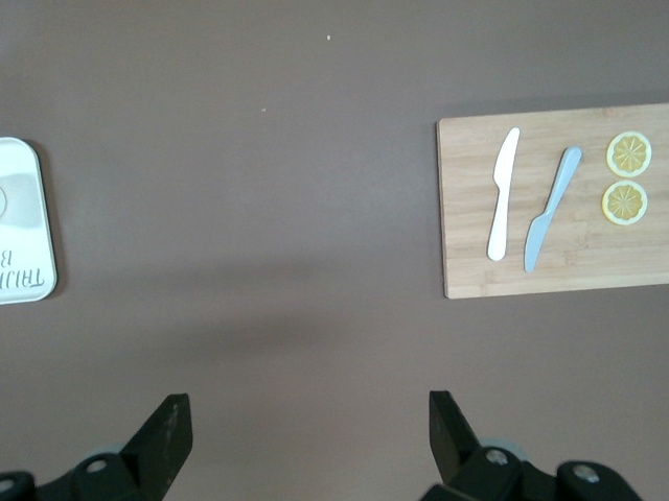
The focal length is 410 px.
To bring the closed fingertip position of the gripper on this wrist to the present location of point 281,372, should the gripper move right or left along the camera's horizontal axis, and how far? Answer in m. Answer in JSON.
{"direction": "left", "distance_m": 0.066}

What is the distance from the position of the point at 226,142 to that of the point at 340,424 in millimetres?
420

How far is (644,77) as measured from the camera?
52.8 cm

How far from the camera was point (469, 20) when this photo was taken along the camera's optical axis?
52.3 cm

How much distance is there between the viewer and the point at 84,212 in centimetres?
54.6

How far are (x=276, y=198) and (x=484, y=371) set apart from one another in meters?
0.374

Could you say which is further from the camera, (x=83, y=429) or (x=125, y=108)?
(x=83, y=429)

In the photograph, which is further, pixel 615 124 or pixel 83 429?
pixel 83 429

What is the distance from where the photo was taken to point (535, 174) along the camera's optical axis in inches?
20.83

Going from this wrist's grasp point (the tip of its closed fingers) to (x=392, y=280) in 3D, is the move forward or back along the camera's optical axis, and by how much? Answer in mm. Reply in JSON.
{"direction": "forward", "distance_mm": 389}

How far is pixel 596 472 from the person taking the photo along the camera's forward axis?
3.66 inches

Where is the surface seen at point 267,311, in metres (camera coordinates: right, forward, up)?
(-0.096, 0.557, -0.082)

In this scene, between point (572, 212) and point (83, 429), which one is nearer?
point (572, 212)

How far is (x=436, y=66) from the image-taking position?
528 millimetres

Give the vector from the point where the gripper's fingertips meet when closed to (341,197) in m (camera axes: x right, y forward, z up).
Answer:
(0.016, 0.379, 0.133)

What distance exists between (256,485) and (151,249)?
36.9 centimetres

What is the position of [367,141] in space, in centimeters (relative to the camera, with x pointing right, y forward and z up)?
(4.0, 53.7, 14.7)

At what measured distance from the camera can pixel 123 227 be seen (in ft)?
1.796

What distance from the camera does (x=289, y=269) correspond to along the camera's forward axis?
55.2 centimetres

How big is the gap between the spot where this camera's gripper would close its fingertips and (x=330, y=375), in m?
0.416

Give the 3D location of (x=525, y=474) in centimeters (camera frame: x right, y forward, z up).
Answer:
(4.7, 10.0, -5.6)

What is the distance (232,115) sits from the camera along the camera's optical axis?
53.4 centimetres

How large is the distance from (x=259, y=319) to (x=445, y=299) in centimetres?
25.7

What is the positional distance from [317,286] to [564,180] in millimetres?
357

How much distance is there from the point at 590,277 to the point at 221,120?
1.764 ft
